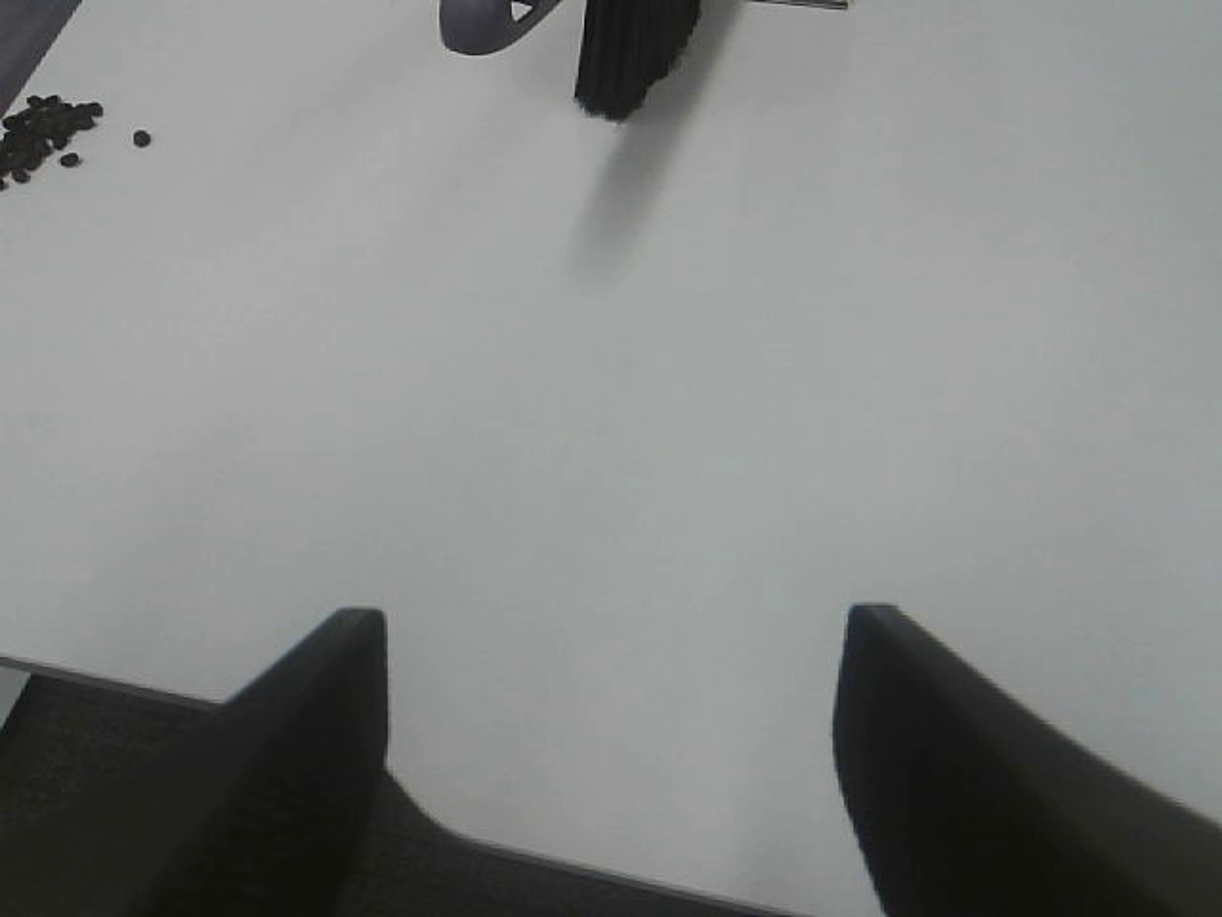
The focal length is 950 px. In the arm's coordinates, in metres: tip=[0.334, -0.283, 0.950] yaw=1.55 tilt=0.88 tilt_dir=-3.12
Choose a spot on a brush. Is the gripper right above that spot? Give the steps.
Brush: at (621, 48)
Going straight down, the gripper lands at: (628, 858)
Error right in the picture ≈ 0.002 m
Error up in the picture ≈ 0.379 m
Picture right, in the arm's axes = (cos(yaw), sin(yaw)) = (cos(1.55), sin(1.55)) = (0.021, 1.000)
Picture up, in the arm's axes = (-sin(yaw), cos(yaw)) = (-1.000, 0.021)
Move = error right × picture right + error up × picture up = 0.002 × (0.021, 1.000) + 0.379 × (-1.000, 0.021) = (-0.379, 0.010) m
New position = tip + move = (0.334, -0.283) + (-0.379, 0.010) = (-0.045, -0.273) m
Distance to move = √((-0.379)² + 0.010²) = 0.379 m
Lined up (within 0.02 m)? 0.379 ≥ 0.02, so no
